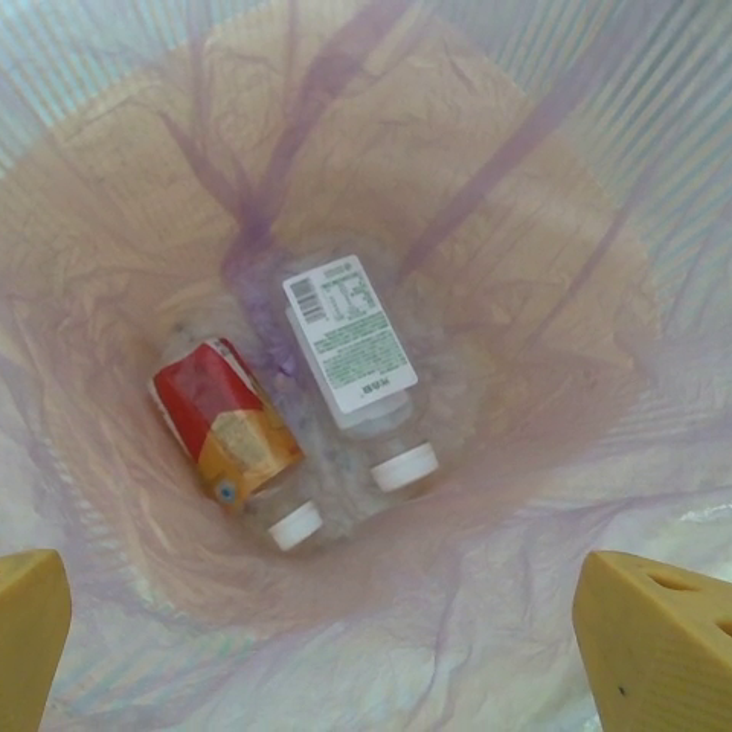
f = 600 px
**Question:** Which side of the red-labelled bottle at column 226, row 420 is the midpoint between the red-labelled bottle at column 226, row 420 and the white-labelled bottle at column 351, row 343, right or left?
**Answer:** Right

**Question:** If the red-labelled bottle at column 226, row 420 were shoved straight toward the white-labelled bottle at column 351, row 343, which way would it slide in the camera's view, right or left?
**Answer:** Right

